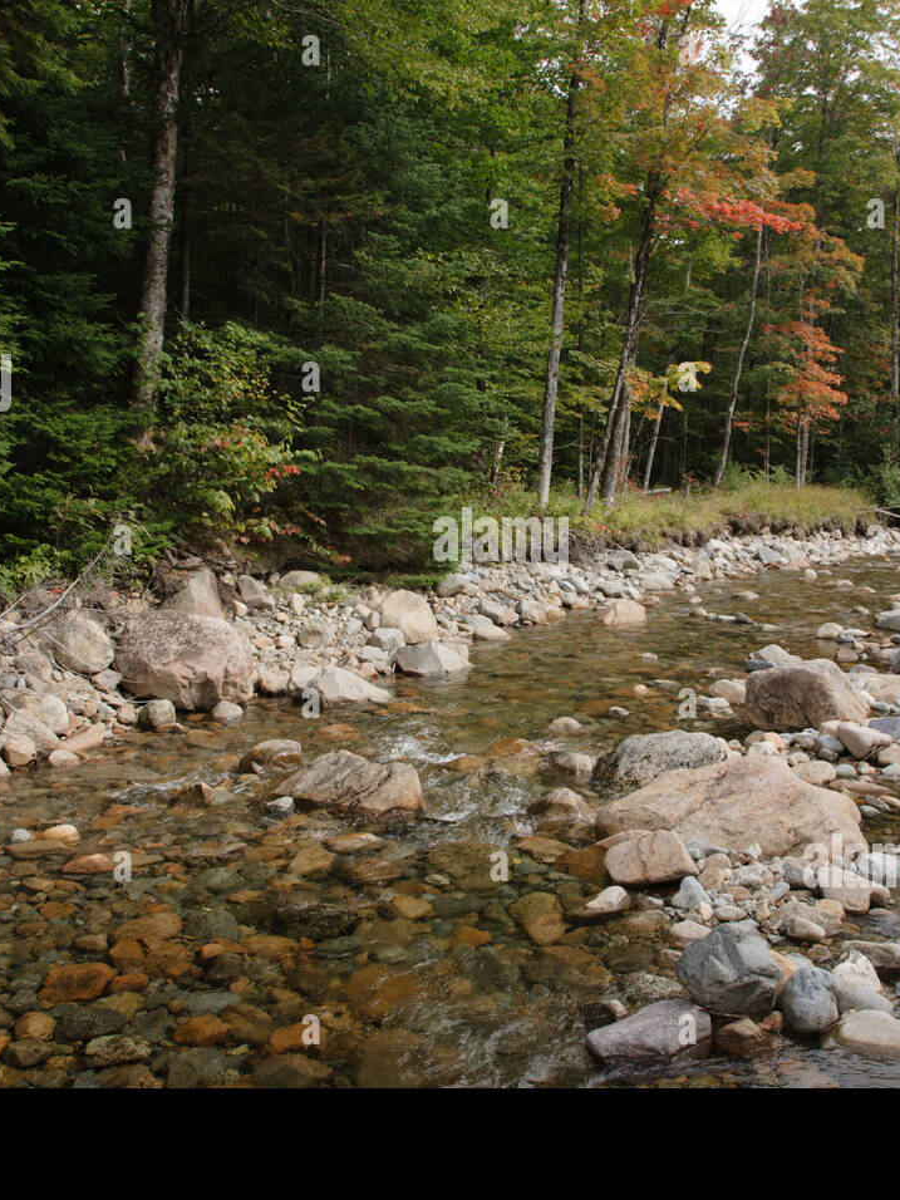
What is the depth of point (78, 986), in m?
3.756
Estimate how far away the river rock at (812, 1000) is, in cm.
344.5
